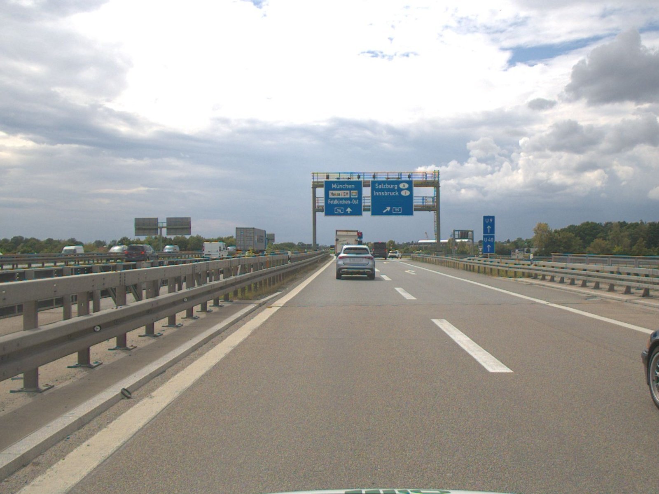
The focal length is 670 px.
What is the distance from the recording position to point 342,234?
6478cm

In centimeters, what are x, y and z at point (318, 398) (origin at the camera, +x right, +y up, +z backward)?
(-11, -146, -672)

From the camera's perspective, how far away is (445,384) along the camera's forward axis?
24.1ft

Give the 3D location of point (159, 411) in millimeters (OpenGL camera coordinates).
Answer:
(-1557, -1438, -6179)

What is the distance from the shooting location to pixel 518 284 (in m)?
27.1

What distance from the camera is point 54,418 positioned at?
18.6ft

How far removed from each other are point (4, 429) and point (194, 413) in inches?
61.0

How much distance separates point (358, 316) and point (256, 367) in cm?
623

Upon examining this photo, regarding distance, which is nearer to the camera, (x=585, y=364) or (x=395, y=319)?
(x=585, y=364)

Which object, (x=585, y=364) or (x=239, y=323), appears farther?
(x=239, y=323)

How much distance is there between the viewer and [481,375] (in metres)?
7.84

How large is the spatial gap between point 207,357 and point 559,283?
20717 mm

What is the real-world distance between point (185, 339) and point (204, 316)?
3403 mm

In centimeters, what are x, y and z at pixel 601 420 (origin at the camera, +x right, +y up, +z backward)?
(241, -147, -579)

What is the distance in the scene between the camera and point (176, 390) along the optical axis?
713 centimetres

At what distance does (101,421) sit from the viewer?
585 cm

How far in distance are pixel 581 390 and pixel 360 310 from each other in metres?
9.00

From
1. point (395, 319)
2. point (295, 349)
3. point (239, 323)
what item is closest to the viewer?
point (295, 349)

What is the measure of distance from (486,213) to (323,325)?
35.4 m

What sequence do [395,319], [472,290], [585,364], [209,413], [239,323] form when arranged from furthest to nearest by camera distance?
[472,290]
[395,319]
[239,323]
[585,364]
[209,413]

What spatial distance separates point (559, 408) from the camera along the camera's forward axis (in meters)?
6.15

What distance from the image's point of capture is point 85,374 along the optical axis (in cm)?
757

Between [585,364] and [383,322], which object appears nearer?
[585,364]
